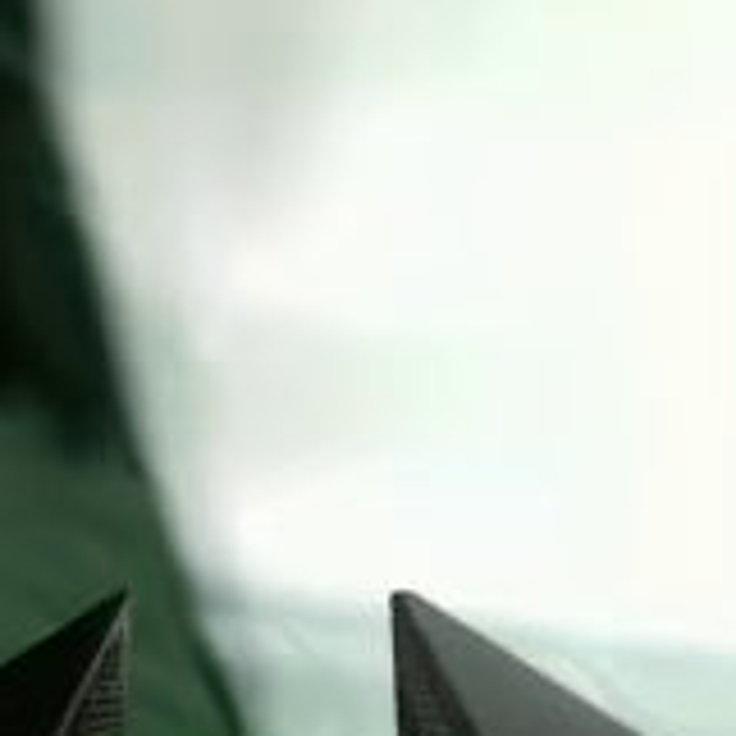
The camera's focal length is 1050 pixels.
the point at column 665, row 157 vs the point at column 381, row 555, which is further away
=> the point at column 381, row 555
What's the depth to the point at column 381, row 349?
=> 0.211 m
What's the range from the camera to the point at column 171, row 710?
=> 0.307 m
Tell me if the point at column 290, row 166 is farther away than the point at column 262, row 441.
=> no
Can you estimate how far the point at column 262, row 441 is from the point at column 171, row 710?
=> 0.119 m
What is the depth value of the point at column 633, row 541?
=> 0.237 m
